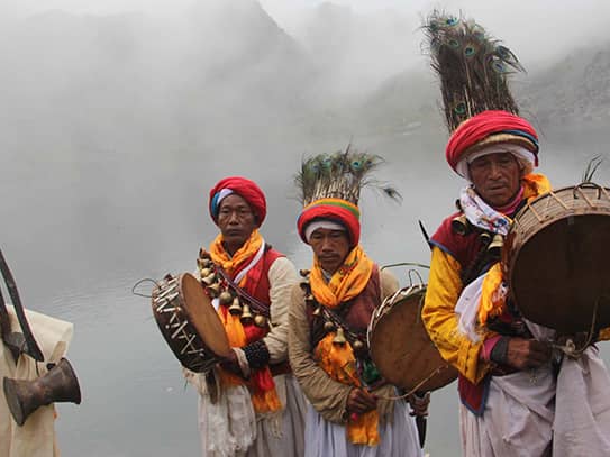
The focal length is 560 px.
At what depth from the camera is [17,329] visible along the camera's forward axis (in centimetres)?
264

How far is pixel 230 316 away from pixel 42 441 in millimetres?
1024

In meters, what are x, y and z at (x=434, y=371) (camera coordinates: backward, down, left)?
(-2.49, 0.64, -0.58)

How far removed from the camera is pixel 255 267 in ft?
10.1

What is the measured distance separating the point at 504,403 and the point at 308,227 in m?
1.35

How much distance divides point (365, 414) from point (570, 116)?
82622 millimetres

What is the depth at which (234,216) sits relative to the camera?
10.3ft

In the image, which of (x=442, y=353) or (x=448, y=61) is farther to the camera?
(x=448, y=61)

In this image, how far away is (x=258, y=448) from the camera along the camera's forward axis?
2.99m

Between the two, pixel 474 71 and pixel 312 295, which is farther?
pixel 312 295

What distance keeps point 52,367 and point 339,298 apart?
136cm

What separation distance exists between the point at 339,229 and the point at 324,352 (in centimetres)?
60

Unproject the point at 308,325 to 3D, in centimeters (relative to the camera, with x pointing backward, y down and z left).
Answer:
(-273, 47, -2)

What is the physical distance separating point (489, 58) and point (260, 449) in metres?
2.23

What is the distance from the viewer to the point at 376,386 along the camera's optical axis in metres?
2.64

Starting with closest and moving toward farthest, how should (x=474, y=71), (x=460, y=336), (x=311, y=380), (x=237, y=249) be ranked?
(x=460, y=336)
(x=474, y=71)
(x=311, y=380)
(x=237, y=249)

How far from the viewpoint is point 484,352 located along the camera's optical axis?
1766 millimetres

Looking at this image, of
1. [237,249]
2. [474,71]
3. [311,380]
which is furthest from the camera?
[237,249]

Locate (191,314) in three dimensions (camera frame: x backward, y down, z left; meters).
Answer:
(-2.59, 0.39, 0.52)

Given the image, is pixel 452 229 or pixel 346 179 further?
pixel 346 179

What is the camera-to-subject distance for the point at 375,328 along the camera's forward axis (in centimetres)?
241

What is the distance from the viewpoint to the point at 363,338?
2.64 metres

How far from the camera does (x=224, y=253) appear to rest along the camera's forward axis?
10.4 ft
